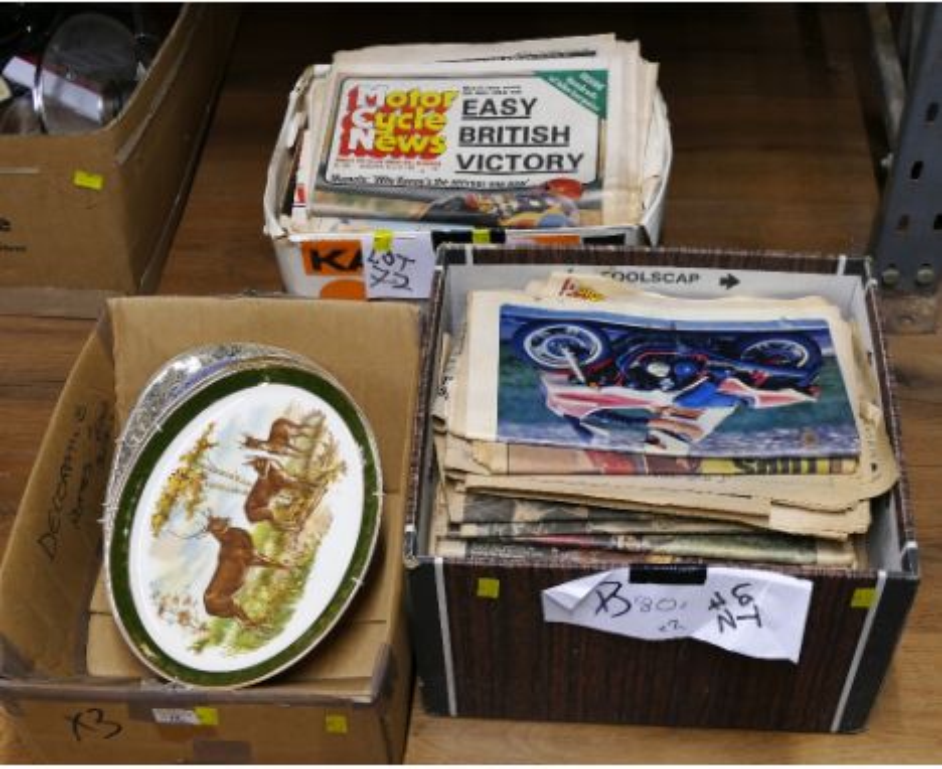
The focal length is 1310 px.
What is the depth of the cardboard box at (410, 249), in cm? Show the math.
Endpoints: (265, 177), (664, 208)
Real span ≈ 36.0 cm
Apparent span = √((664 − 265)² + (208 − 177)²) = 400 px
Distance from the camera = focal length × real span / apparent span = 1310 × 36.0 / 400 = 117.9 cm
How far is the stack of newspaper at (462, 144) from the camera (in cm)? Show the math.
Endpoints: (303, 178), (664, 159)
Real span ≈ 34.5 cm
Apparent span = √((664 − 303)² + (178 − 159)²) = 361 px
Distance from the camera = focal length × real span / apparent span = 1310 × 34.5 / 361 = 125.2 cm
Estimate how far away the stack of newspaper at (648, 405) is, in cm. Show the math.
Endpoints: (432, 411), (885, 425)
Real span ≈ 34.1 cm
Apparent span = √((885 − 432)² + (425 − 411)²) = 453 px
Distance from the camera = focal length × real span / apparent span = 1310 × 34.1 / 453 = 98.6 cm
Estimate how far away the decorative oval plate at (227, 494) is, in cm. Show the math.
Endpoints: (242, 343), (242, 688)
Real span ≈ 28.0 cm
Apparent span = 688 − 343 = 345 px
Distance from the camera = focal length × real span / apparent span = 1310 × 28.0 / 345 = 106.3 cm
